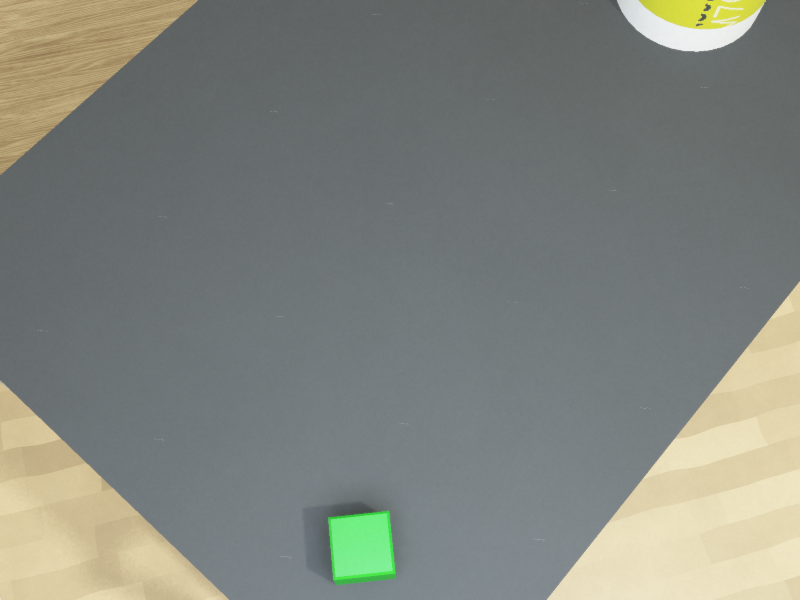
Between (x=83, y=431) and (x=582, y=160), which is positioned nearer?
(x=83, y=431)

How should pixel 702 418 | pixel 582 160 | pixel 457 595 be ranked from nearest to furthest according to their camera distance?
pixel 457 595 → pixel 582 160 → pixel 702 418

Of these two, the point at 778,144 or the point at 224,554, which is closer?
the point at 224,554

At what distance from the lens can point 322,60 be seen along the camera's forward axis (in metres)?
0.415

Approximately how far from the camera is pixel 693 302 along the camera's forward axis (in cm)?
37.9

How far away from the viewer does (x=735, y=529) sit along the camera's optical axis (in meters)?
0.853

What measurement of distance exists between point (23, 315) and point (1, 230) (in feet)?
0.119

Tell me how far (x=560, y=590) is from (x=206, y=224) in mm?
558

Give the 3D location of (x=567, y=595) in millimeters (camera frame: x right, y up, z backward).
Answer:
(136, -241, -834)

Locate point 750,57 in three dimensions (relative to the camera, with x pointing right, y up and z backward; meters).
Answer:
(0.142, 0.098, -0.416)

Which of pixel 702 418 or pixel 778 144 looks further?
pixel 702 418

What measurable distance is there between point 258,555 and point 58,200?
0.514 feet

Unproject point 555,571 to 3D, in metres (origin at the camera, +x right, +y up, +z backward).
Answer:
(0.052, -0.091, -0.345)

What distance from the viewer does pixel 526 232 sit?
1.275 ft

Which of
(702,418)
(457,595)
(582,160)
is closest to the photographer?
(457,595)

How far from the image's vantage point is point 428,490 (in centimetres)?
35.5

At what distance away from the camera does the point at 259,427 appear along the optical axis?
362 mm

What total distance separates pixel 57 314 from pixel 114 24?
1.663 m

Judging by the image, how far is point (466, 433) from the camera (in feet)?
1.186

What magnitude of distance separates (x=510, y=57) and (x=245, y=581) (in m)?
0.227

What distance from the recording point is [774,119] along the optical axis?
40.6 cm

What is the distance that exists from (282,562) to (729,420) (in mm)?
629

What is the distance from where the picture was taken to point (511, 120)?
1.330 ft
